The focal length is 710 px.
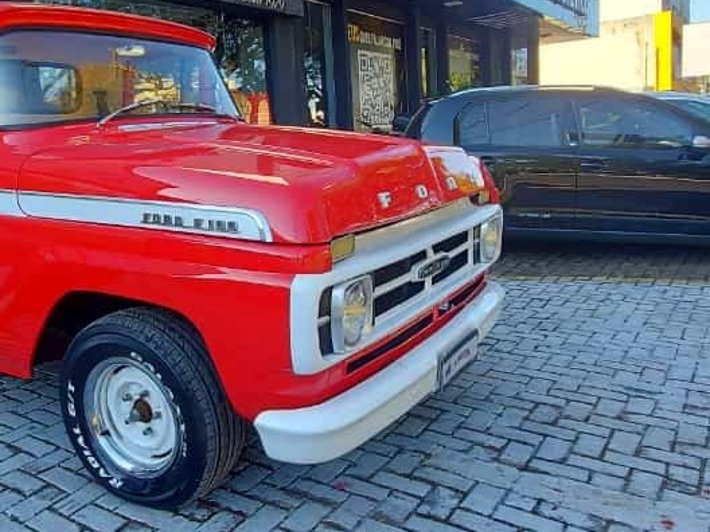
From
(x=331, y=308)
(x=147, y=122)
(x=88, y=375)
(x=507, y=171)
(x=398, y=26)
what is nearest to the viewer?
(x=331, y=308)

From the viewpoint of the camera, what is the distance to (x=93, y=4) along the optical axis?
901 centimetres

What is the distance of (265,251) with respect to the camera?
94.4 inches

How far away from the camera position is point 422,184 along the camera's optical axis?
314 cm

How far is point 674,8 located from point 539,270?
59.7 m

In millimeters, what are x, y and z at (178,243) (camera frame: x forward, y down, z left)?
(2527, -82, 656)

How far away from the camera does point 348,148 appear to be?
9.88 feet

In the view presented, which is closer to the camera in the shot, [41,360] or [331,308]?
[331,308]

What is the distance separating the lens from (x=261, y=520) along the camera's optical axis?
2.93 meters

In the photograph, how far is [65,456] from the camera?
11.0 feet

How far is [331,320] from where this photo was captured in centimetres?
244

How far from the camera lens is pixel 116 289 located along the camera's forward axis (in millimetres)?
2685

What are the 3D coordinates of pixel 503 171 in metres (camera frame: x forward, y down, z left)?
(7.90, -1.02, -1.49)

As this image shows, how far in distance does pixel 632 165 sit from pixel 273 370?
599 centimetres

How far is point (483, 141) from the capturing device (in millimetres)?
8003

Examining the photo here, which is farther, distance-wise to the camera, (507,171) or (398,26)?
(398,26)

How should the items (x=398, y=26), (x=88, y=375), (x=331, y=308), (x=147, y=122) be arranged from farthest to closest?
(x=398, y=26)
(x=147, y=122)
(x=88, y=375)
(x=331, y=308)

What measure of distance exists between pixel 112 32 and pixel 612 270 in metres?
5.60

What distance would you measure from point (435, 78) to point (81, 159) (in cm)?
1751

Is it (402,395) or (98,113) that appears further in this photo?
(98,113)

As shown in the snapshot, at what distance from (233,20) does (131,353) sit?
1037cm

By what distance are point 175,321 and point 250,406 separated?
474 millimetres

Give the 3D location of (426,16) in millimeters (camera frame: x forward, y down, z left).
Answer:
(18602, -6396, -1680)
